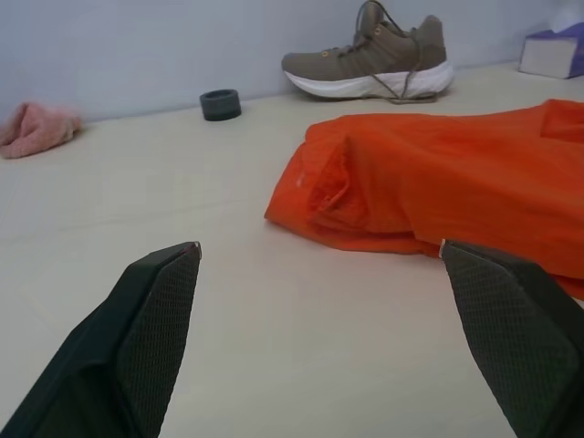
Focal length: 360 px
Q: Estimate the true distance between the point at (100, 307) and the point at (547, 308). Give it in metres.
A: 0.082 metres
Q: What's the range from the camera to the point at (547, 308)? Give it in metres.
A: 0.064 metres
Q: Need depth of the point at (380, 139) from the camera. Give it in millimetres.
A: 237 millimetres
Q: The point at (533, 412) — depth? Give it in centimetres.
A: 6.6 centimetres
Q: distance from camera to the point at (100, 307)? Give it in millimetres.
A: 67 millimetres
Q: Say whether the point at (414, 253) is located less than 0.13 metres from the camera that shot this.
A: No
